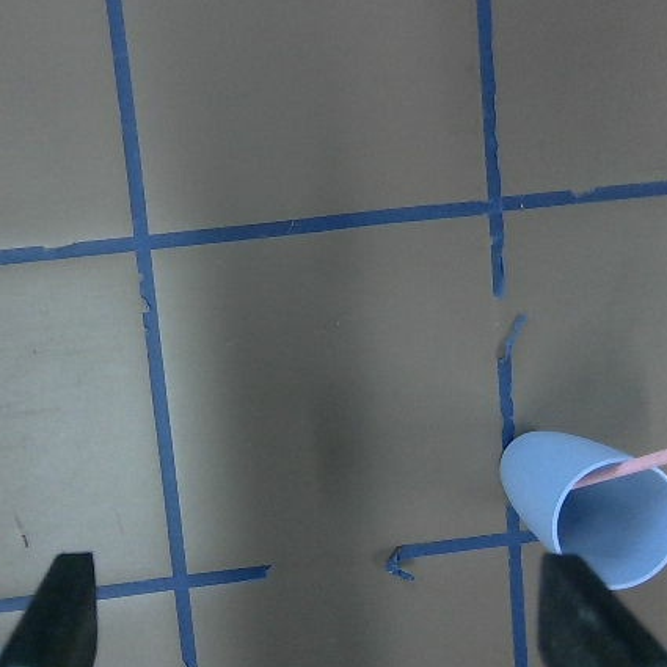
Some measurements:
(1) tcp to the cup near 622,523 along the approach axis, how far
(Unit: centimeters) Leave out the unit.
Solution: 29.0
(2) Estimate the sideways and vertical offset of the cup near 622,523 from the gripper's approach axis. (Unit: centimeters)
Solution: right 21.7 / down 11.0
